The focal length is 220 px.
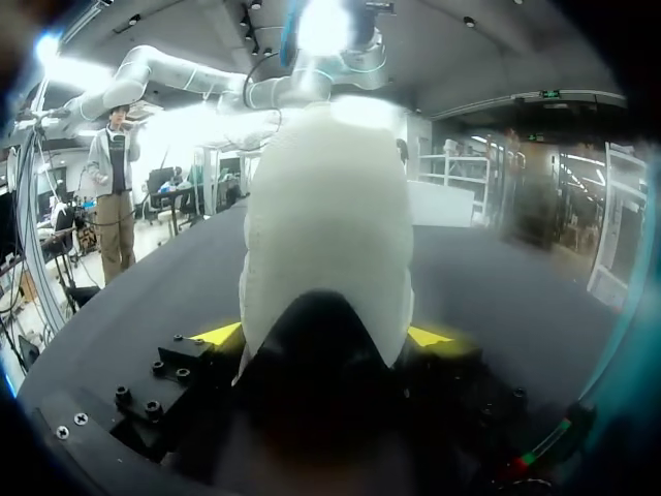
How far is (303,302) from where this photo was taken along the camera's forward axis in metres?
0.074

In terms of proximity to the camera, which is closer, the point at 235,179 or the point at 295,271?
the point at 295,271

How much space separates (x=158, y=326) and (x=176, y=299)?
40mm

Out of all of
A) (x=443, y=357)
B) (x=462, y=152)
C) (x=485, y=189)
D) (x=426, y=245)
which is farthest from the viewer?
(x=462, y=152)

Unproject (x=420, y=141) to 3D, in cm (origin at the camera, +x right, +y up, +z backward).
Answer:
(241.3, 270.5, -450.6)

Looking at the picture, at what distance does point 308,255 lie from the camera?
0.076 metres

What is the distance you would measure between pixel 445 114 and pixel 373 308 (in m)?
5.528

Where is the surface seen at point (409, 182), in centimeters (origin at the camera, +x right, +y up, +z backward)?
(18.5, 14.6, -42.5)

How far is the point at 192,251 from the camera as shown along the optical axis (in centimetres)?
27.1

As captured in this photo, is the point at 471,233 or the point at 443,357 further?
the point at 471,233

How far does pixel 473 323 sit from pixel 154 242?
359.4 centimetres

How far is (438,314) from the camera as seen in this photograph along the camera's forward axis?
0.506ft

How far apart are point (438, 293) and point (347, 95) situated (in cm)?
506.9

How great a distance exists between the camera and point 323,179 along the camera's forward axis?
0.074 metres

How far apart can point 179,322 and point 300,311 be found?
0.123 m

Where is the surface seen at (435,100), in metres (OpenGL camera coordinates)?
(2.498, 3.335, -3.523)

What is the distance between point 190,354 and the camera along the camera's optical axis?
6.1cm

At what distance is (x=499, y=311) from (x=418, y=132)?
5667mm

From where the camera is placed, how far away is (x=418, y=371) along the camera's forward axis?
6.9 centimetres

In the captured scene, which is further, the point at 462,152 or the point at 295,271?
the point at 462,152

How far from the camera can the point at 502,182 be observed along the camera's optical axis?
232.8 cm

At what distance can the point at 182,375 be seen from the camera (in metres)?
0.054

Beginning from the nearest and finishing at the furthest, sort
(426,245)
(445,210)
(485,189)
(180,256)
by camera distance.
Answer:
(180,256) < (426,245) < (445,210) < (485,189)
